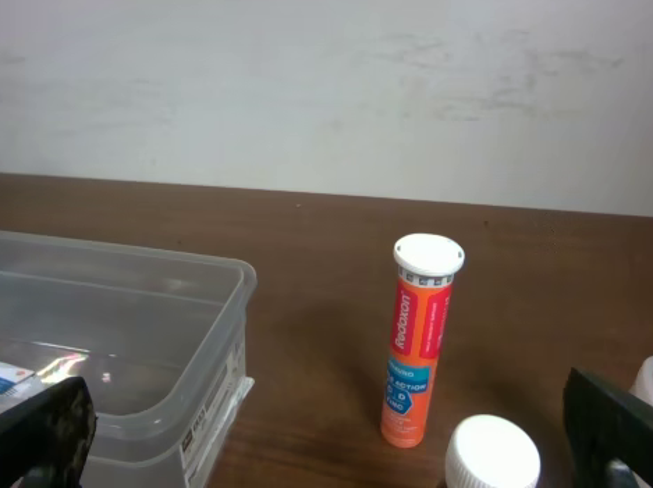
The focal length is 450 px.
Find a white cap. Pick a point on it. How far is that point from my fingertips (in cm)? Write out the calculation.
Where the fingertips would meet: at (309, 401), depth ~ 9.5 cm
White cap: at (492, 459), depth ~ 14.9 cm
Ahead = object depth - fingertip depth = 14.9 - 9.5 = 5.4 cm
Right of the fingertips ~ 6.0 cm
Down from the fingertips ~ 3.9 cm
Distance = sqrt(ahead**2 + right**2 + down**2) = sqrt(5.4**2 + 6.0**2 + 3.9**2) = 9.0 cm
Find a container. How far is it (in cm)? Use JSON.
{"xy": [430, 257], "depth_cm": 21.9}
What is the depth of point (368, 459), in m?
0.271
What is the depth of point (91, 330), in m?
0.336
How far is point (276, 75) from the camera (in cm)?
55.8
